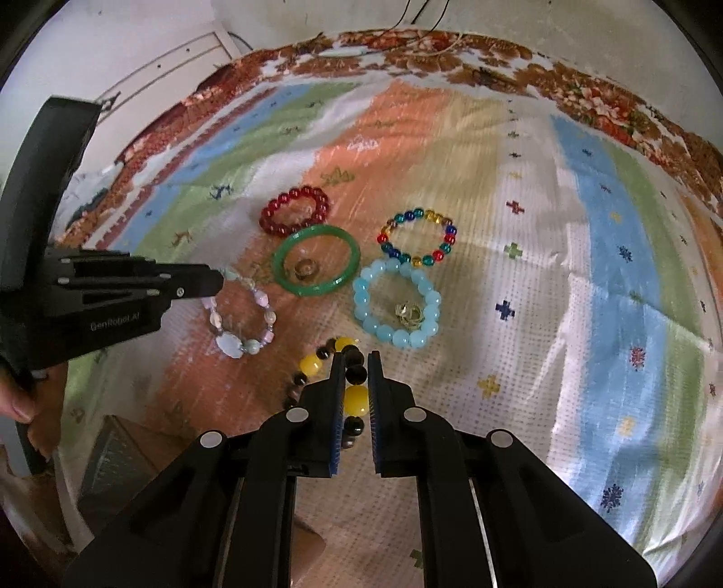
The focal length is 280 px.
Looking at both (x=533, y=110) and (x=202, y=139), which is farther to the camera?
(x=202, y=139)

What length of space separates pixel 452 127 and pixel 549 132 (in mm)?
175

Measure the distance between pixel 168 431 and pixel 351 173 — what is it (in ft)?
1.006

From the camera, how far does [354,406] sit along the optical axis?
110 mm

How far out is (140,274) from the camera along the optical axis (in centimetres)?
13.0

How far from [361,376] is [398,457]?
49 mm

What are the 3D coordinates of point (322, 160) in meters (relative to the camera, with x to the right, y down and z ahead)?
(-0.045, -0.163, 0.304)

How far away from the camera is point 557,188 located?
23.7 centimetres

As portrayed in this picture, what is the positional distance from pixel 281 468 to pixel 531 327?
18.5 centimetres

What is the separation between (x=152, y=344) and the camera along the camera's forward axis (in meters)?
0.197

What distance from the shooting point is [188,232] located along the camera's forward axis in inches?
10.68

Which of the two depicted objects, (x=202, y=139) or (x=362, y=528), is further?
(x=202, y=139)

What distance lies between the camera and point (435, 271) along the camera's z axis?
0.682 feet

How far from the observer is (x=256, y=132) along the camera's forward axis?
1.266 feet

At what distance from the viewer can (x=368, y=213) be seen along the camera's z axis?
0.249 m

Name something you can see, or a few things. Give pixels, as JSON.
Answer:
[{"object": "pastel stone bracelet", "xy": [244, 316]}]

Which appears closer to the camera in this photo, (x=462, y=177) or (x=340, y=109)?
(x=462, y=177)

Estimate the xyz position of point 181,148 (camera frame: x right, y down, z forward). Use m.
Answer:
(-0.370, -0.306, 0.428)
